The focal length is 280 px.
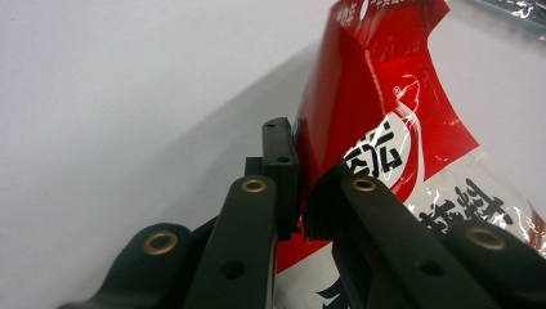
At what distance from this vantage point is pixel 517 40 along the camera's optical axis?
0.758ft

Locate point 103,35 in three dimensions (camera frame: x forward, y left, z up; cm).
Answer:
(13.6, 8.3, 5.9)

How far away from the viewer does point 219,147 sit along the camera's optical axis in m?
0.123

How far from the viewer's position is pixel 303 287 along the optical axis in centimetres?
10.0

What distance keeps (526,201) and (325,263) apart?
0.131m

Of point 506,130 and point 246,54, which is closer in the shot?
point 246,54

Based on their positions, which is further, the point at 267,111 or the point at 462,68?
the point at 462,68

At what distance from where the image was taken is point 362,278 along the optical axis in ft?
0.221

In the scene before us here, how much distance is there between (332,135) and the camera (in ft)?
0.243

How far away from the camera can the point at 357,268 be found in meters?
0.070

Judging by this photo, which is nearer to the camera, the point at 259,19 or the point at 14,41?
the point at 14,41

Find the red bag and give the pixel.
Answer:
(386, 110)

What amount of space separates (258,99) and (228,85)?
16 mm

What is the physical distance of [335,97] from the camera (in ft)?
0.241

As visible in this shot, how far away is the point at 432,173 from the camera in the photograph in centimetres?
12.8

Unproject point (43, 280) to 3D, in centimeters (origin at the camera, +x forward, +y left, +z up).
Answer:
(8.7, 7.2, -3.9)

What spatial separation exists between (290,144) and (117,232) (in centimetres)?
6.9
